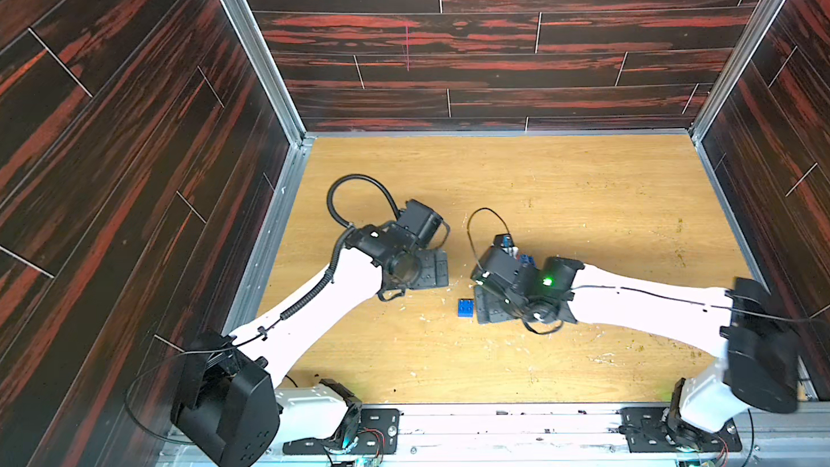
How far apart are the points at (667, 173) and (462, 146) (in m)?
0.57
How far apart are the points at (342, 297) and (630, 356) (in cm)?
62.2
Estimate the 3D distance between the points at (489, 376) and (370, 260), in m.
0.42
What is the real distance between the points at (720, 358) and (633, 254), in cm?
53.7
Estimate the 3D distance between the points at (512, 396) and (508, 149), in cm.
62.9
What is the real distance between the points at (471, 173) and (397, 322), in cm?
44.3
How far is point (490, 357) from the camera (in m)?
0.84
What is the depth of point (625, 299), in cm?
50.6
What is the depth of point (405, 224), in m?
0.65
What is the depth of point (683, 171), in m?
1.14
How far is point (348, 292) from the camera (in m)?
0.51
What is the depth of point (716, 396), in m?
0.54
